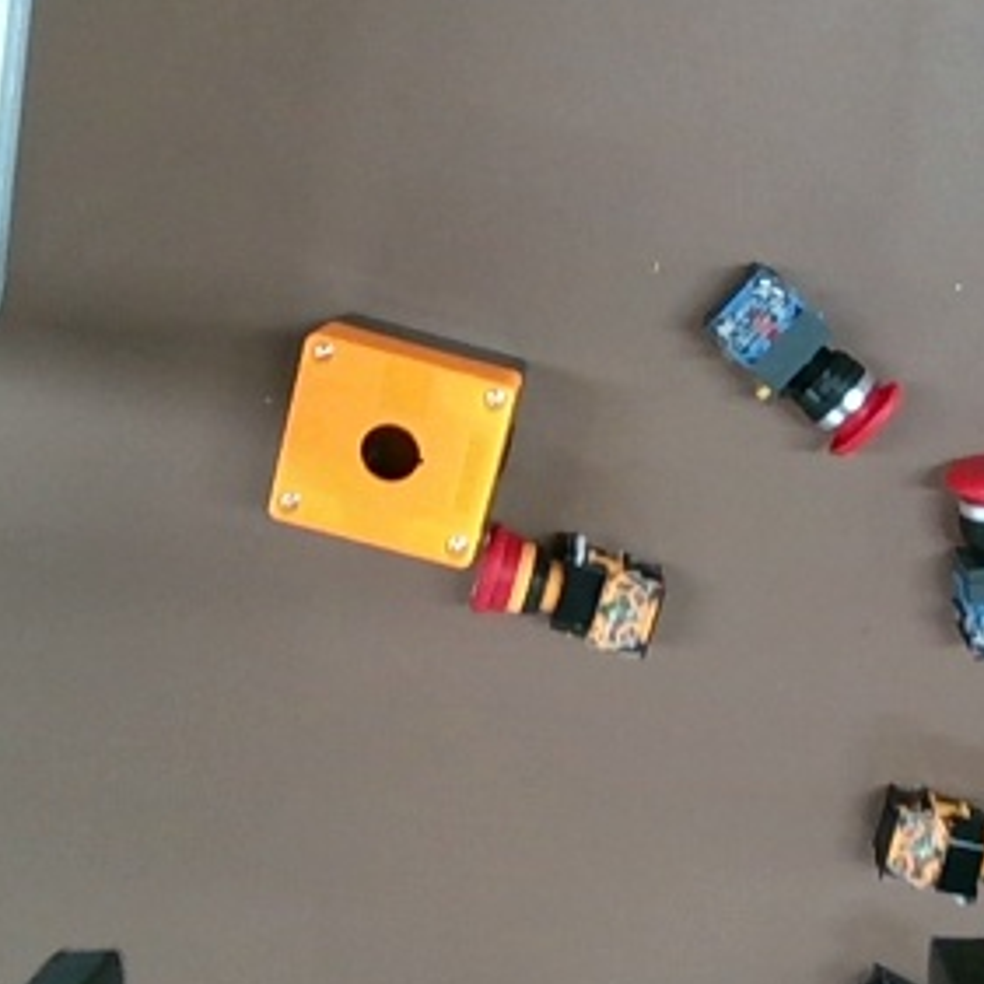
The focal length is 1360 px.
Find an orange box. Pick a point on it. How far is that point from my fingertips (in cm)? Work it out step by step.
Where the fingertips would meet: pixel (535, 973), depth ≈ 16.4 cm
Orange box: pixel (404, 418), depth ≈ 49.4 cm
Forward = object depth − fingertip depth = 49.4 − 16.4 = 33.0 cm
Right of the fingertips ≈ -6.8 cm
Down from the fingertips ≈ -7.7 cm
Distance = √(forward² + right² + down²) = √(33.0² + (-6.8)² + (-7.7)²) = 34.6 cm
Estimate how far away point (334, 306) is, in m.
0.55
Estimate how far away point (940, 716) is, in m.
0.59
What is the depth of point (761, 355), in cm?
52.2
